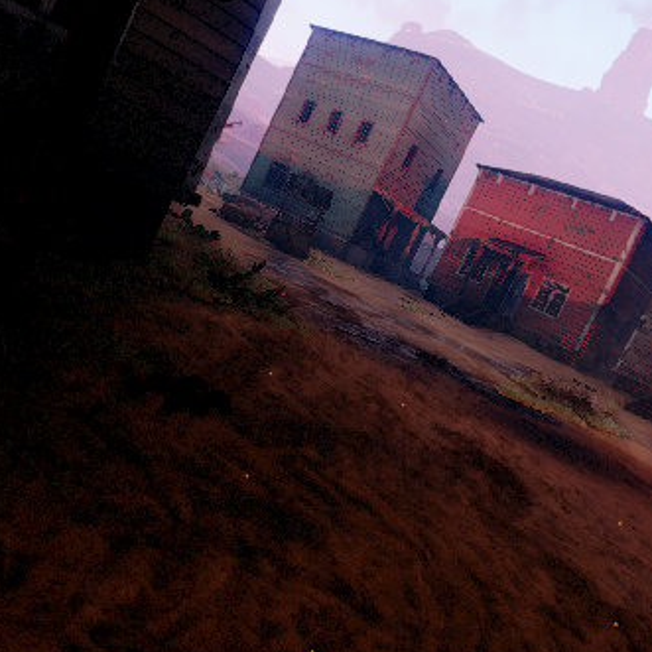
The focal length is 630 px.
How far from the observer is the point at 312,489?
361 cm

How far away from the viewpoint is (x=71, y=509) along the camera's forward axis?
2.42 meters

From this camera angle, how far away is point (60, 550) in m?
2.18

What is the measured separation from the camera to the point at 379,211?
33.0m

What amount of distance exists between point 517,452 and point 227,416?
408cm

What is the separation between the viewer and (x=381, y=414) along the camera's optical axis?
230 inches

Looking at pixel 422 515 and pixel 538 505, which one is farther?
pixel 538 505

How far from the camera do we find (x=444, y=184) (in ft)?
123

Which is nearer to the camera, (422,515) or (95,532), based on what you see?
(95,532)

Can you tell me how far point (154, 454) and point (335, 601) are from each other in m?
1.08

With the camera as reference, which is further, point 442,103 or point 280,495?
point 442,103

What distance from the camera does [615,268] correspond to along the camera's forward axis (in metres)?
25.7

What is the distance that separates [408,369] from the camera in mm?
8998

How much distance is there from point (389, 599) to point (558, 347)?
25.1 m

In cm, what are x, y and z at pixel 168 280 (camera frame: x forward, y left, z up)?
(720, 179, 54)

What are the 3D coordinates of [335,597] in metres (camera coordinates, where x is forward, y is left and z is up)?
(2.67, -0.04, -1.09)

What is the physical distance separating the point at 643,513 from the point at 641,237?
873 inches

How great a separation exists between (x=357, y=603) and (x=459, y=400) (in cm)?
597

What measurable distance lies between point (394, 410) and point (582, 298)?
22.7 metres

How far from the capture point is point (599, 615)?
3742 mm

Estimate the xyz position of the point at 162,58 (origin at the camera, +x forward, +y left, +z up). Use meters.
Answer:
(6.23, 1.67, 2.75)

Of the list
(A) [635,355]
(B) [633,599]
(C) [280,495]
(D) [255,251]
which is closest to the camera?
(C) [280,495]

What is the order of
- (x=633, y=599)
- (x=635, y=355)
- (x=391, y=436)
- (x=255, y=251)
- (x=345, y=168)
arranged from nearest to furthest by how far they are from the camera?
(x=633, y=599) → (x=391, y=436) → (x=255, y=251) → (x=635, y=355) → (x=345, y=168)
